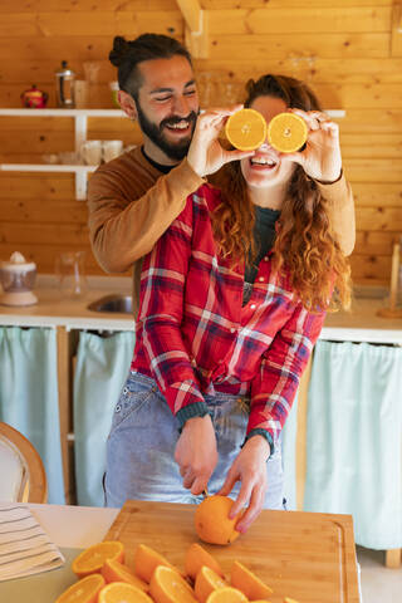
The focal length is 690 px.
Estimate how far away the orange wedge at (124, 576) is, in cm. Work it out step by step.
Edges: (102, 574), (146, 585)
Physical span ≈ 5.8 cm
Span in the image = √((146 − 102)² + (585 − 574)²) = 45 px
Depth = focal length × physical span ÷ span in the image = 690 × 5.8 ÷ 45 = 88.9 cm
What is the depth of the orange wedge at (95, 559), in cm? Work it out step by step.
Edges: (72, 569), (123, 546)
Physical span ≈ 7.5 cm
Span in the image = √((123 − 72)² + (569 − 546)²) = 56 px
Depth = focal length × physical span ÷ span in the image = 690 × 7.5 ÷ 56 = 92.4 cm
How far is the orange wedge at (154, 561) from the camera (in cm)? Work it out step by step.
Edges: (138, 546), (177, 571)
Physical span ≈ 6.0 cm
Span in the image = √((177 − 138)² + (571 − 546)²) = 46 px
Depth = focal length × physical span ÷ span in the image = 690 × 6.0 ÷ 46 = 90.0 cm
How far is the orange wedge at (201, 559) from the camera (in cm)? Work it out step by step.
Edges: (184, 567), (220, 567)
Physical span ≈ 4.8 cm
Span in the image = 220 − 184 = 36 px
Depth = focal length × physical span ÷ span in the image = 690 × 4.8 ÷ 36 = 92.0 cm
